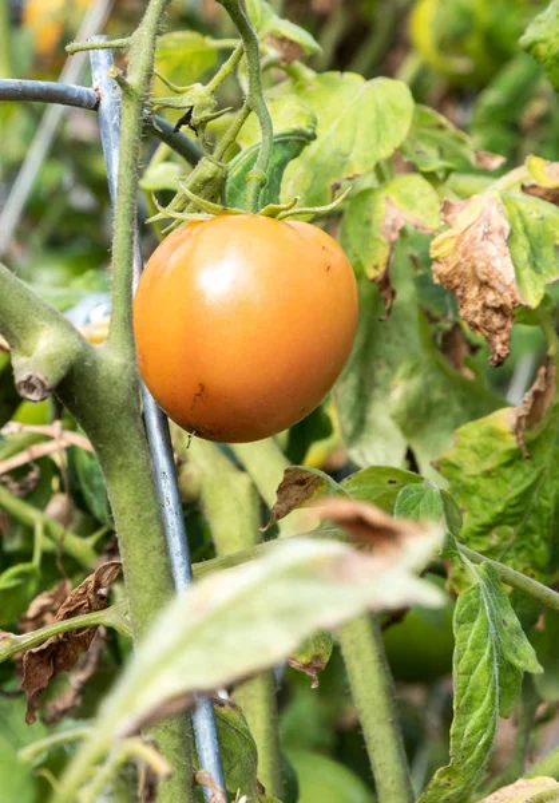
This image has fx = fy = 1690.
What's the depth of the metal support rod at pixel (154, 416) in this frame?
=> It's 0.554 meters away.
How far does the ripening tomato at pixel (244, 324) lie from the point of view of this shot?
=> Looks like 0.509 meters.
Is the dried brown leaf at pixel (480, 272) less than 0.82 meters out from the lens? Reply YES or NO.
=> YES.
